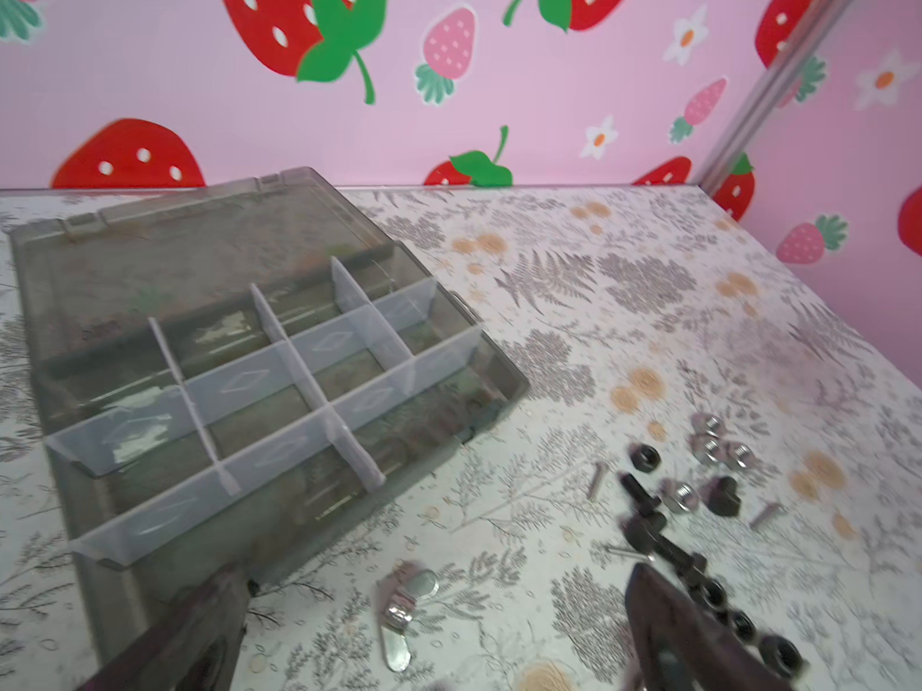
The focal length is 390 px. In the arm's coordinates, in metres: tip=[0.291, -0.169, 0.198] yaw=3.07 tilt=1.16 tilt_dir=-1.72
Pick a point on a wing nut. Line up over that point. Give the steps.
Wing nut: at (404, 605)
Where the gripper would land: (392, 646)
Error right in the picture ≈ 0.006 m
Error up in the picture ≈ 0.020 m
Picture right, in the arm's axes = (cos(yaw), sin(yaw)) = (cos(3.07), sin(3.07)) = (-0.997, 0.072)
Picture up, in the arm's axes = (-sin(yaw), cos(yaw)) = (-0.072, -0.997)
Move = error right × picture right + error up × picture up = 0.006 × (-0.997, 0.072) + 0.020 × (-0.072, -0.997) = (-0.007, -0.020) m
Goal = tip + move = (0.291, -0.169) + (-0.007, -0.020) = (0.284, -0.189) m
Distance to move = √((-0.007)² + (-0.020)²) = 0.021 m
Lined up before the move (within 0.02 m)? 0.021 ≥ 0.02, so no
